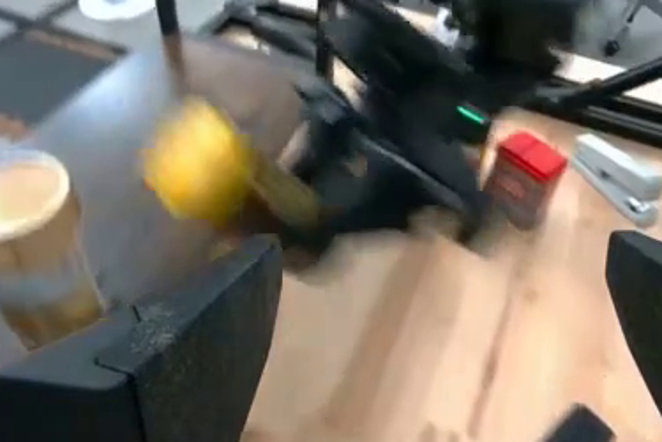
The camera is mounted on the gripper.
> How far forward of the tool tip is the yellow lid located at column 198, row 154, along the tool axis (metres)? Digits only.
0.149
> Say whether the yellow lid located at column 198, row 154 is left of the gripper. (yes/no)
yes
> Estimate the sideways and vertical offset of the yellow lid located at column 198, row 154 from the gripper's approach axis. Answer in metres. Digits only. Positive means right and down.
-0.096, 0.031
